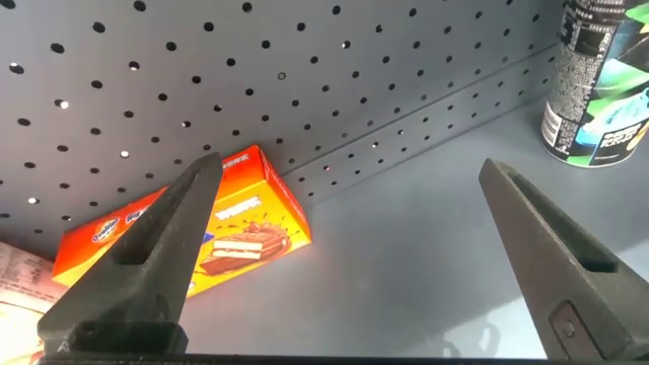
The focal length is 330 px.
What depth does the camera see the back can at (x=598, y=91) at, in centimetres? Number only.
22.1
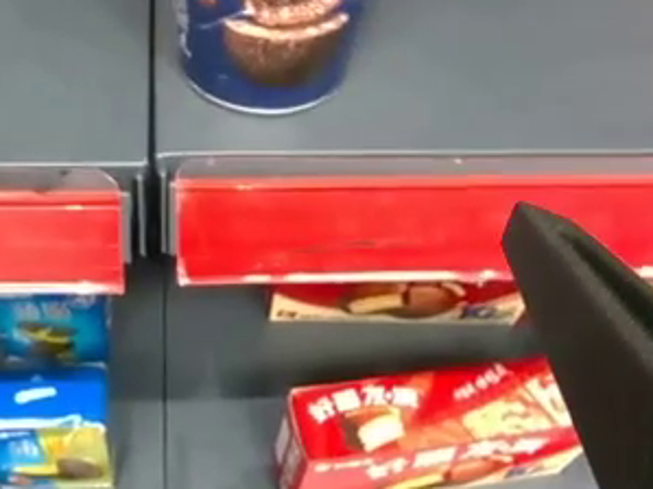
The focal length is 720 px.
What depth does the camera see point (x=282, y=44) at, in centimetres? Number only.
23.7
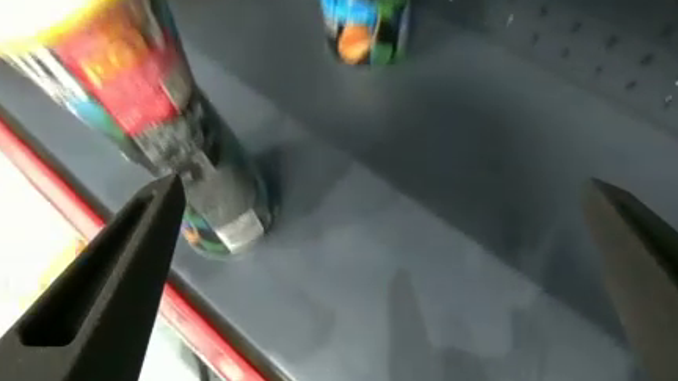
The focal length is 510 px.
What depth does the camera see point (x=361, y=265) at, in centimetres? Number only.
33.4
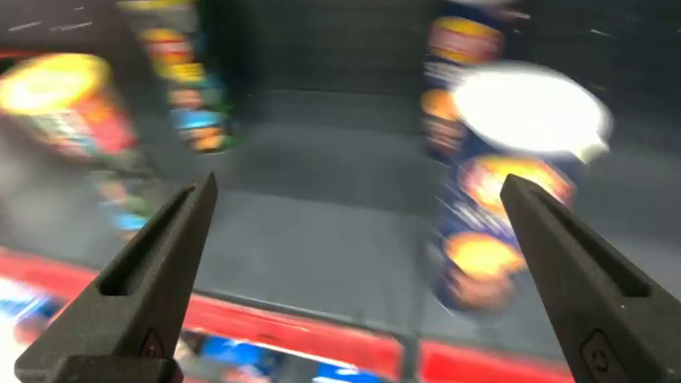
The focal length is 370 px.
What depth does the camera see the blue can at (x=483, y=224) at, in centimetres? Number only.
24.9
